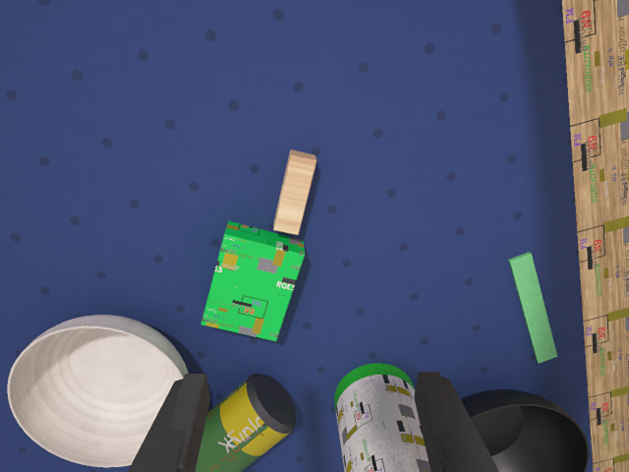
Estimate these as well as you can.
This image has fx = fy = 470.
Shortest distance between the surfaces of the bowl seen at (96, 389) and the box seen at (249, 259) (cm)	3 cm
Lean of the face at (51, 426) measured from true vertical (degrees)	17°
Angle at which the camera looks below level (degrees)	68°
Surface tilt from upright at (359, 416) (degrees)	0°
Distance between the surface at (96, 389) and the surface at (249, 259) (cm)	18 cm
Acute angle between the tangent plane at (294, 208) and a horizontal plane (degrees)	0°
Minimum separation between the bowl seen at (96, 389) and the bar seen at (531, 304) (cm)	26 cm
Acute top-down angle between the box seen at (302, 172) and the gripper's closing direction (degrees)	76°
